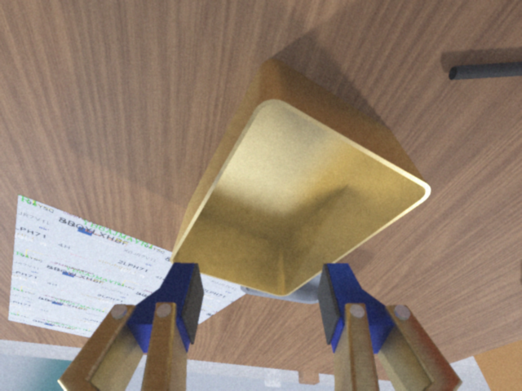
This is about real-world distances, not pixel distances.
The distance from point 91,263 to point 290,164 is 21.7cm.
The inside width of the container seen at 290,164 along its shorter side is 8.1cm.
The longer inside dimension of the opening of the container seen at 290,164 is 11.7cm.
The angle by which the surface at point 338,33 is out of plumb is 90°.
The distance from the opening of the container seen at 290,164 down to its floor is 4.4cm.
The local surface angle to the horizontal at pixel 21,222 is 0°.
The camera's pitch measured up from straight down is 43°.
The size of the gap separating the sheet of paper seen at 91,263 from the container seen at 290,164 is 5.9cm.
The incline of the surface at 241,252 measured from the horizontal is 90°.
